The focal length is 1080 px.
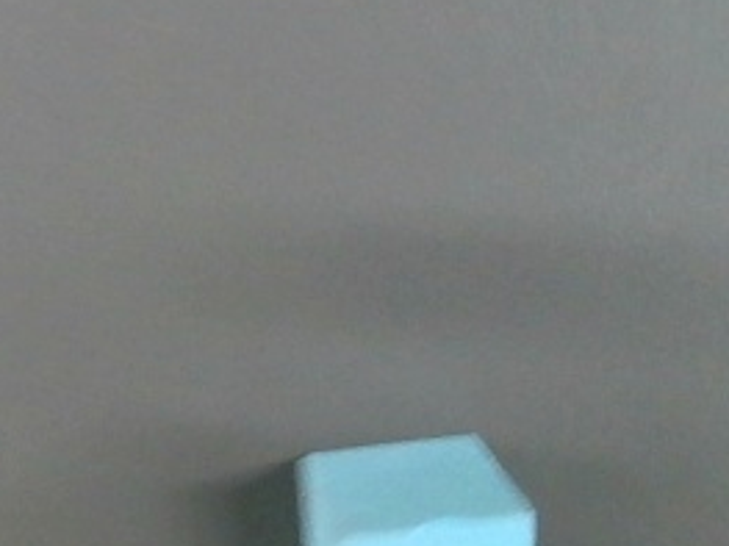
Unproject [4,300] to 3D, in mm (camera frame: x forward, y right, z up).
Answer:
(330, -115, -9)

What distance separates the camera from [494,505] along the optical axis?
0.33 metres

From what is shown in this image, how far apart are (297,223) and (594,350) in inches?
4.32

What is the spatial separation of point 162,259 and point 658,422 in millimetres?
178

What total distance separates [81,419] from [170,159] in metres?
0.09

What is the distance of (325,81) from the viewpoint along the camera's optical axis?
336mm

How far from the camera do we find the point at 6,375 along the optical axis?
336mm

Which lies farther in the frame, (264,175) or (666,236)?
(666,236)

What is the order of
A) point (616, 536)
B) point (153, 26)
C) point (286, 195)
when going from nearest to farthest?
point (153, 26), point (286, 195), point (616, 536)

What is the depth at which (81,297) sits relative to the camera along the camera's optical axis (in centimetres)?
33.6

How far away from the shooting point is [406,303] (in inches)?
14.13

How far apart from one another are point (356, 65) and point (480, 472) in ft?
0.44

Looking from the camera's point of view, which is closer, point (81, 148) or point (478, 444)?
point (81, 148)

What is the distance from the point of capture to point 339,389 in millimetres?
361

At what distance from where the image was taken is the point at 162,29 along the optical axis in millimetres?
321

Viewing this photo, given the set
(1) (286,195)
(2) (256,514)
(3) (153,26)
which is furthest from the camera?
(2) (256,514)

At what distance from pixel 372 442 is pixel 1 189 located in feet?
0.49

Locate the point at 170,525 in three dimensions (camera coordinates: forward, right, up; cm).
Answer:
(36.1, -6.6, -8.5)

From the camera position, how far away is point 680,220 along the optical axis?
0.37m

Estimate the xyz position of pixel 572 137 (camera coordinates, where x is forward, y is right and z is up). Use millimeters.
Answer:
(357, 64, 43)

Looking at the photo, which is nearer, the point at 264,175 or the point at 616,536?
the point at 264,175

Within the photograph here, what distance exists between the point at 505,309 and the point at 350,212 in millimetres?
62

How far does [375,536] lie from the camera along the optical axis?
1.051 feet
